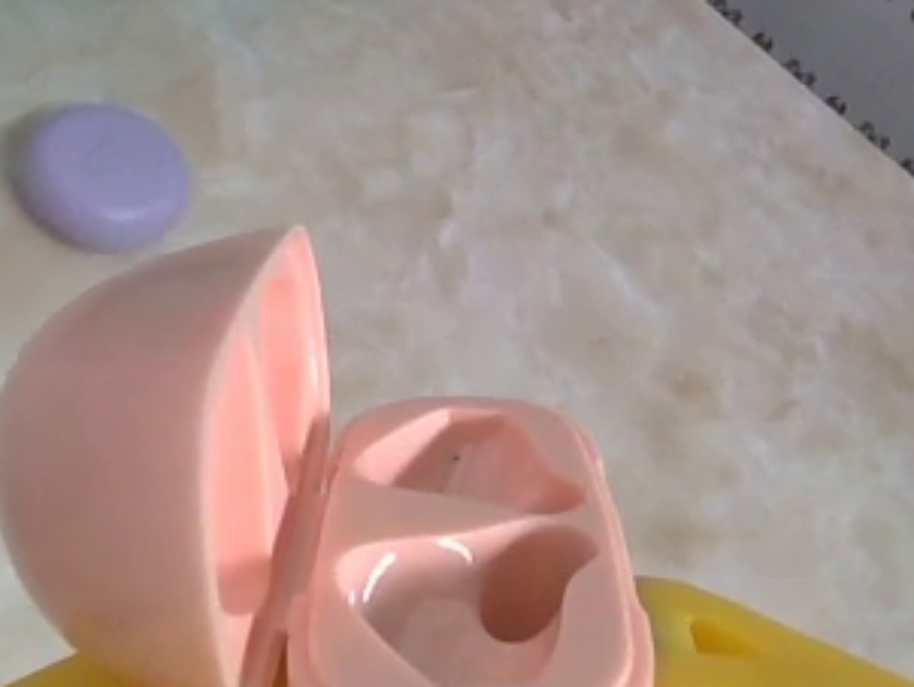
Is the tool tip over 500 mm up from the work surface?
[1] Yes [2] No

2

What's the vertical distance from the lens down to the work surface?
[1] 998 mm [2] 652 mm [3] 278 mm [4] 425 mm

3

